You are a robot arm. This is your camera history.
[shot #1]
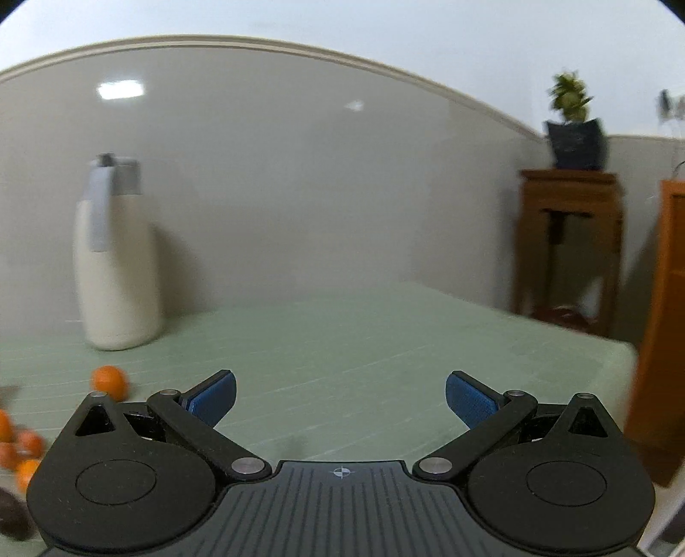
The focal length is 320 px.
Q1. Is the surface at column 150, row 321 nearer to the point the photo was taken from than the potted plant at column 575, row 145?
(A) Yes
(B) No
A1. A

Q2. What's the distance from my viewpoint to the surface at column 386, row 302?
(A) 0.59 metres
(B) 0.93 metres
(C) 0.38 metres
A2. A

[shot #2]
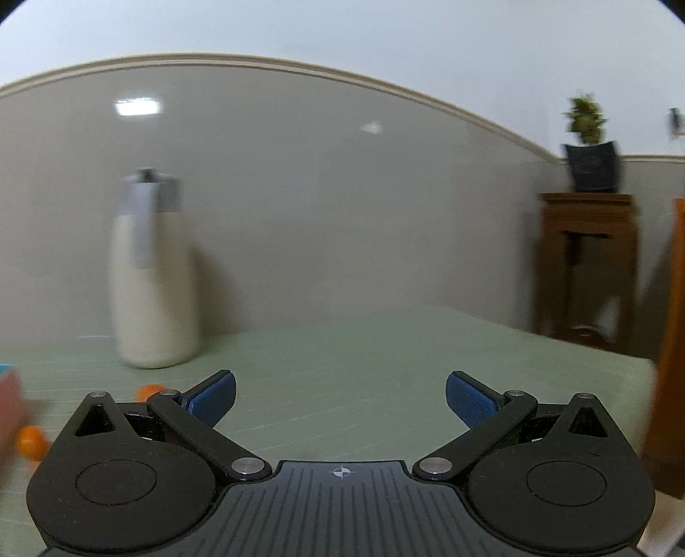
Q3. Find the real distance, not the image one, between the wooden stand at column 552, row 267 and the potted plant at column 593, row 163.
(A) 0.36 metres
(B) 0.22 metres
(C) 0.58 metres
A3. A

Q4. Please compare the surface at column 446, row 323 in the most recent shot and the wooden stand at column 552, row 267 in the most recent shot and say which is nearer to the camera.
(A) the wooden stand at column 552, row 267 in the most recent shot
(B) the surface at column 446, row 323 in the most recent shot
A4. B

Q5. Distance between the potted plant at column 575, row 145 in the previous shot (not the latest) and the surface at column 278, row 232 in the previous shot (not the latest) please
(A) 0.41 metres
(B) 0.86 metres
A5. B

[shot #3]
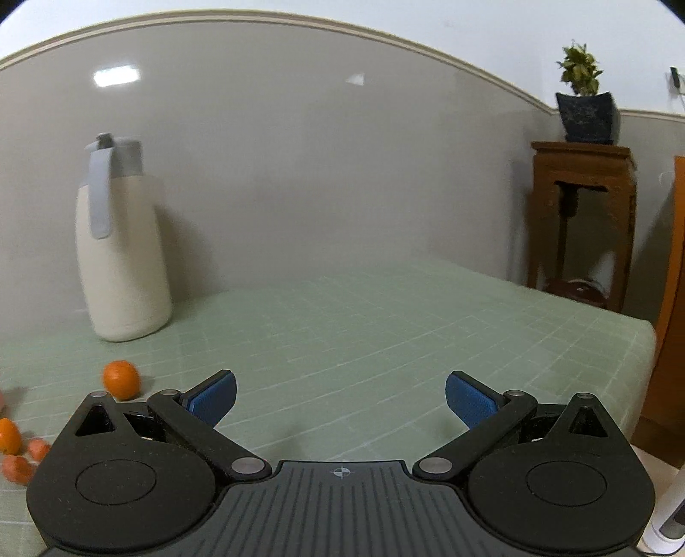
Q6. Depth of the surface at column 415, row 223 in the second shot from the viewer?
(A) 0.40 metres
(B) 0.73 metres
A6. B

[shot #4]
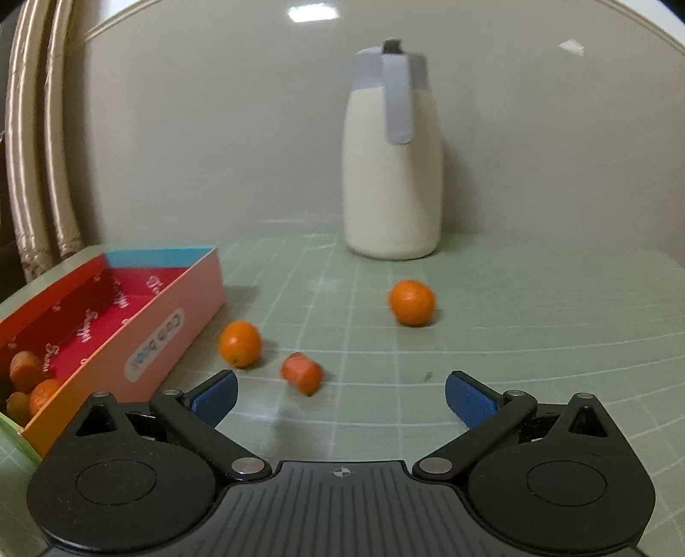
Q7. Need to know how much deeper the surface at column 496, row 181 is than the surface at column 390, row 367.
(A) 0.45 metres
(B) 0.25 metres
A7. B

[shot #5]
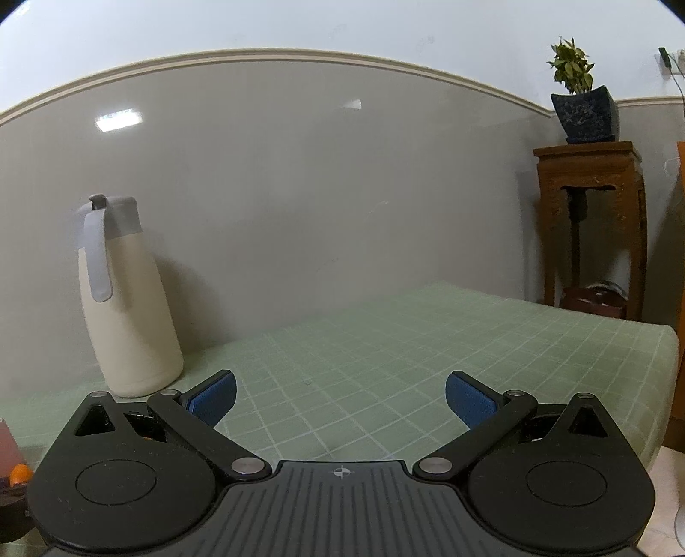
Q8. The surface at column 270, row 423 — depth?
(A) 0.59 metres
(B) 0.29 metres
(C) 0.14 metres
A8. B

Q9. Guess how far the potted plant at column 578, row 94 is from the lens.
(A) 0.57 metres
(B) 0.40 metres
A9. A

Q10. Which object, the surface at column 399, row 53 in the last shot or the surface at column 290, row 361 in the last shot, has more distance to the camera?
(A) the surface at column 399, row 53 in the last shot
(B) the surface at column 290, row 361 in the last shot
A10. A

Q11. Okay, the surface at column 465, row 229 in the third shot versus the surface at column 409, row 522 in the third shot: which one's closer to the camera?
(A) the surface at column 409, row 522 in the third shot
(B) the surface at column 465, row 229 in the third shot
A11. A

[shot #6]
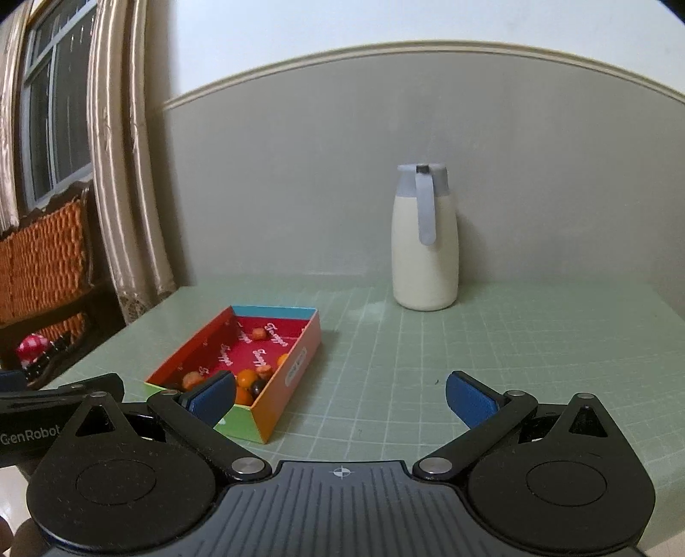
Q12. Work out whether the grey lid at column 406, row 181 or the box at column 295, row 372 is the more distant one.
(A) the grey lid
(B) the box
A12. A

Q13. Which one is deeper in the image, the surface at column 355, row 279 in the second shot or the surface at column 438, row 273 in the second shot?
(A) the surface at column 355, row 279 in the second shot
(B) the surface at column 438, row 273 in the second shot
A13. B

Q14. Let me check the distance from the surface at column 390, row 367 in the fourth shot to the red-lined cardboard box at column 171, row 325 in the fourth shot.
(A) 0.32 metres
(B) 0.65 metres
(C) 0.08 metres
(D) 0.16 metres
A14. D

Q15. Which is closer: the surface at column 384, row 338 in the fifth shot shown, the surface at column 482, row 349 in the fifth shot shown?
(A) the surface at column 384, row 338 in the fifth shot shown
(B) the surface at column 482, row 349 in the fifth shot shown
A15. B

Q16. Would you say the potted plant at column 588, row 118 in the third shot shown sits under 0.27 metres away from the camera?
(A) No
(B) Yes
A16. A

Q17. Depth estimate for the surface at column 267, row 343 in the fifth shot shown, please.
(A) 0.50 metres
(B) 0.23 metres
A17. A

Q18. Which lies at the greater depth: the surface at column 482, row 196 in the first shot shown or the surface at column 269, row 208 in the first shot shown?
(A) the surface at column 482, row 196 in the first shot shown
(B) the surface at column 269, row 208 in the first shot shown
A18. A

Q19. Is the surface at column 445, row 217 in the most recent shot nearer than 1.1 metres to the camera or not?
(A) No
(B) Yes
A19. B

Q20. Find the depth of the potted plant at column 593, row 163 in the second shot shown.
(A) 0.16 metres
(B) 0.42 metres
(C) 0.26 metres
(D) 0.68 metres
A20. D

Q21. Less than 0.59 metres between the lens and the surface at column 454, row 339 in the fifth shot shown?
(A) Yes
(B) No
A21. A

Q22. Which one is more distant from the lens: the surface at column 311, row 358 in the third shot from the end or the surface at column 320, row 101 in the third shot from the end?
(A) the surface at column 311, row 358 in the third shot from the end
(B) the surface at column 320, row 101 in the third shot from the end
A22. B

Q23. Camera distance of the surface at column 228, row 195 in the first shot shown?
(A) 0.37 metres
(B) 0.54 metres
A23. B

